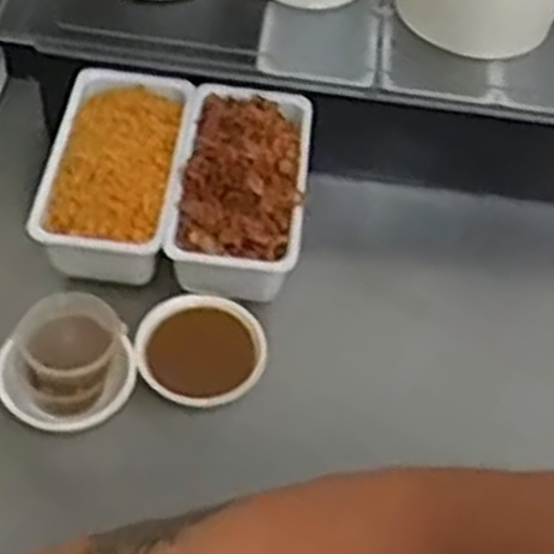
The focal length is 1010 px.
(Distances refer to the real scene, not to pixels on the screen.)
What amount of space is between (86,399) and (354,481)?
22.4 centimetres

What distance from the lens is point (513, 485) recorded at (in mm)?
370

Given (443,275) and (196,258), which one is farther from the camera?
(443,275)

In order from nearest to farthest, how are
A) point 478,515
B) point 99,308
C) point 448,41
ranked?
point 478,515 < point 99,308 < point 448,41

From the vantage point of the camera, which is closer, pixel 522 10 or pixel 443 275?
pixel 522 10

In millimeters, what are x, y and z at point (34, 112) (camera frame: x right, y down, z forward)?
(-169, -115, 697)

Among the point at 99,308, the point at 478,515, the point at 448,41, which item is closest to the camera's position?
the point at 478,515

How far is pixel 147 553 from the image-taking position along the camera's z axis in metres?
0.39

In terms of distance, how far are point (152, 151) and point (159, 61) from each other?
0.240 feet

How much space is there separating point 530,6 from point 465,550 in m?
0.37

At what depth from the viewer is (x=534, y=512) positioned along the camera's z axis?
1.168 ft

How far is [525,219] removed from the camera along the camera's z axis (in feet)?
2.27

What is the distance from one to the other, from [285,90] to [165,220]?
0.13m

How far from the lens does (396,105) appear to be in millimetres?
640

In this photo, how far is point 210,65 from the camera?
0.64 meters

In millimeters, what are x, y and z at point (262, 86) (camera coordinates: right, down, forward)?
(-9, -122, 637)

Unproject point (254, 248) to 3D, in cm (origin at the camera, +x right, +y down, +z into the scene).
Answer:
(-1.3, -1.6, 57.3)

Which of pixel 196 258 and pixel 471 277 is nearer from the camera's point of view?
pixel 196 258

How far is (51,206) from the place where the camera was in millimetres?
573

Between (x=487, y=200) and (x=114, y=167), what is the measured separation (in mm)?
266

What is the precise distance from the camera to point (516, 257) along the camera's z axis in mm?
686

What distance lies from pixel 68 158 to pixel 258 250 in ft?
0.41

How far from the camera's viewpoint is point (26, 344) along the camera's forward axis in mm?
546
